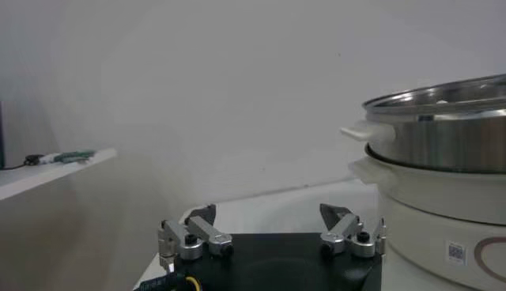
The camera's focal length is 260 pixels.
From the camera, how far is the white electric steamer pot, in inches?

10.9

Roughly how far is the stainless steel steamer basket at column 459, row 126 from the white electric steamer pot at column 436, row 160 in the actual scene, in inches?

1.7

